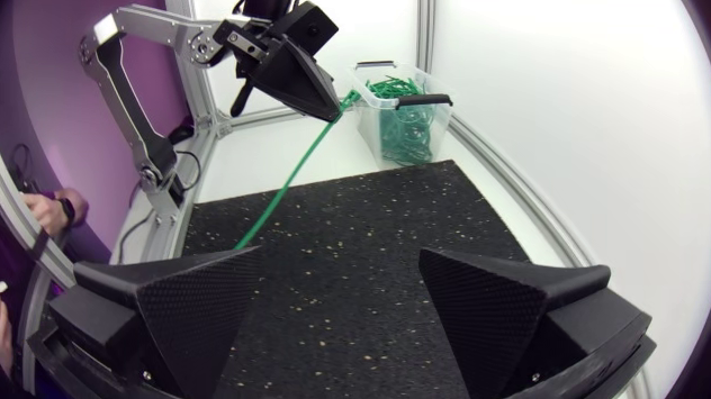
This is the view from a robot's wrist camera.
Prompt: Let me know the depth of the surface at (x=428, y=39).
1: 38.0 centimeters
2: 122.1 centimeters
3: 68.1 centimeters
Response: 3

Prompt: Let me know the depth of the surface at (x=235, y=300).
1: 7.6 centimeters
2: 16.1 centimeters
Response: 1

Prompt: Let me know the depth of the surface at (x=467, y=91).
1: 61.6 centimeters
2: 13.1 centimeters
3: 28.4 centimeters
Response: 1

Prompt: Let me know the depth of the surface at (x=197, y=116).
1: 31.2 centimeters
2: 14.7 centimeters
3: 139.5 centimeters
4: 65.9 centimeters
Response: 4

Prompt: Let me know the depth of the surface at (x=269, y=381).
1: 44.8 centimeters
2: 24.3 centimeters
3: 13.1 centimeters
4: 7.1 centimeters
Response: 2

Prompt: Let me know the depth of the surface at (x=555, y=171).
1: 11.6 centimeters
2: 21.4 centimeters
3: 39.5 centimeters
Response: 3

